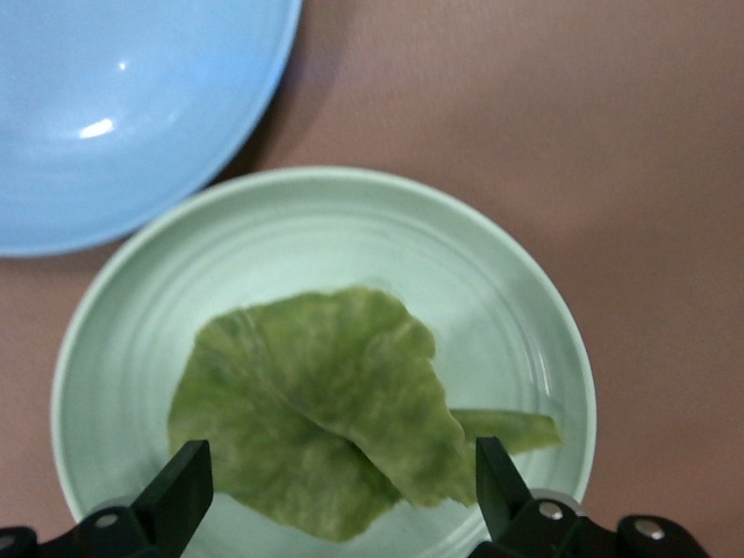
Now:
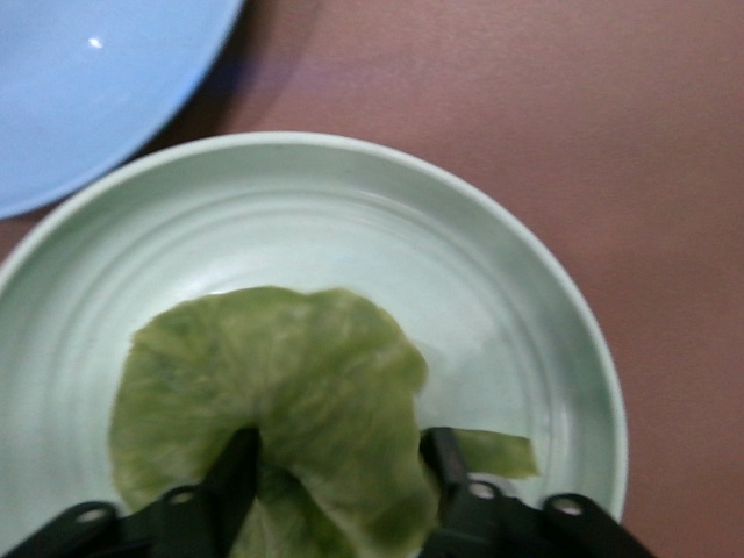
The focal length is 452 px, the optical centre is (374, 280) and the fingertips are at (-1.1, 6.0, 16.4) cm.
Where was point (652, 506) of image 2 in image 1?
[623, 454]
